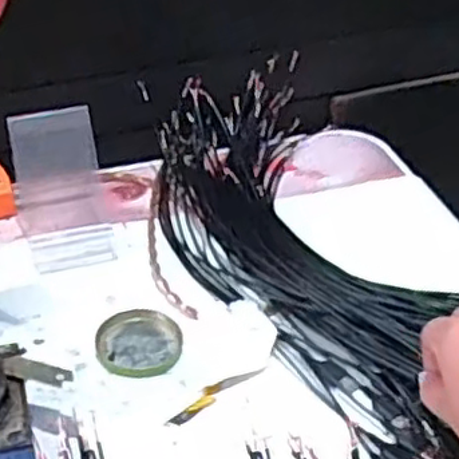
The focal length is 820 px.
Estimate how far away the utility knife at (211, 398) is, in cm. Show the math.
Edges: (175, 425), (262, 367)
Real size across the view: about 7.7 cm
Size in the image = sqrt((262 - 175)^2 + (425 - 367)^2) = 105 px
Depth = focal length * real size / size in the image = 820 * 7.7 / 105 = 60.1 cm
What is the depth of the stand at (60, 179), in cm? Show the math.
Edges: (45, 110), (76, 268)
Real size across the view: about 14.0 cm
Size in the image = sqrt((76 - 45)^2 + (268 - 110)^2) = 161 px
Depth = focal length * real size / size in the image = 820 * 14.0 / 161 = 71.3 cm
